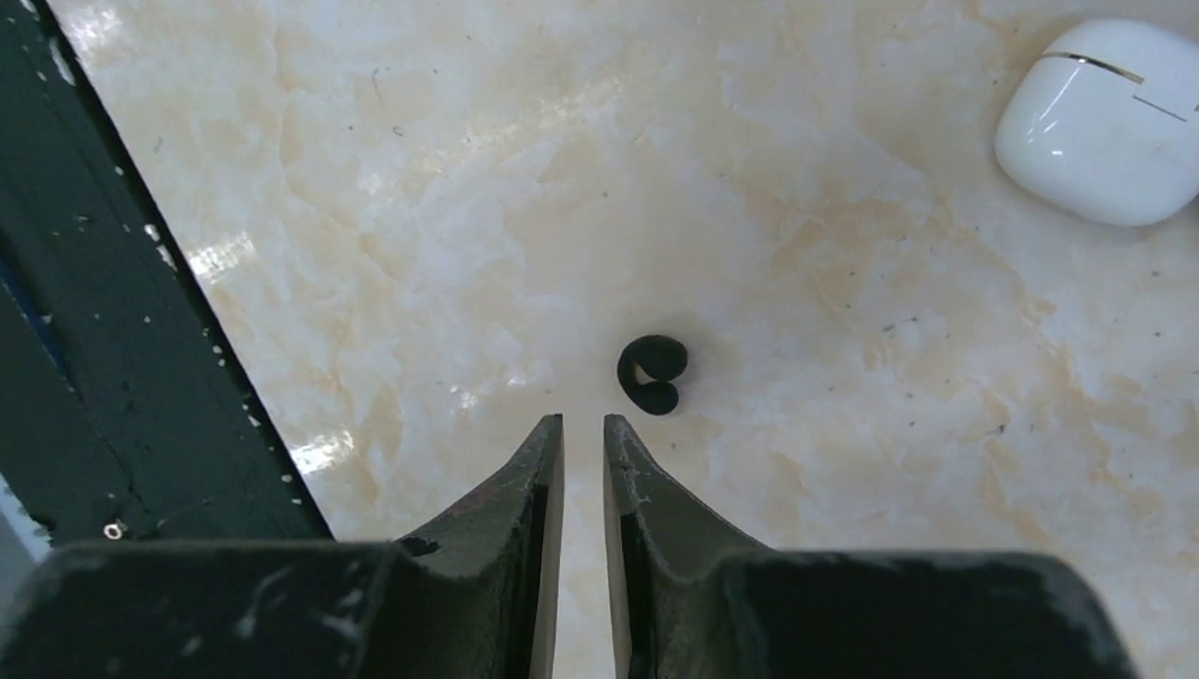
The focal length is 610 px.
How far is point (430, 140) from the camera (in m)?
0.195
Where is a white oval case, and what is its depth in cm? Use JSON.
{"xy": [1109, 119], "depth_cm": 15.3}
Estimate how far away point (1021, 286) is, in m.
0.189
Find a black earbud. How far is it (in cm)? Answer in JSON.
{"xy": [652, 374], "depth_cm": 20.1}
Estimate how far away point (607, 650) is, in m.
0.245
